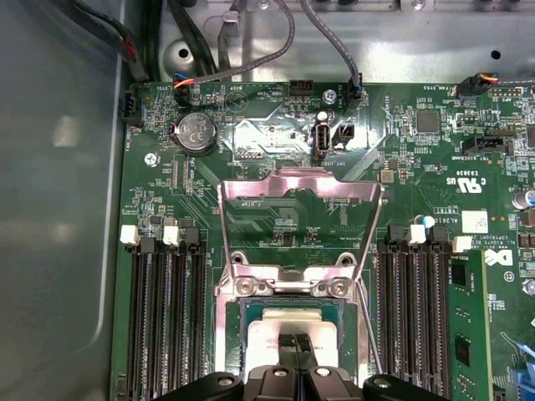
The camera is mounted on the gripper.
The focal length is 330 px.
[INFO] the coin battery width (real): 2.3 centimeters.
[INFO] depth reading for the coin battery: 17.0 centimeters.
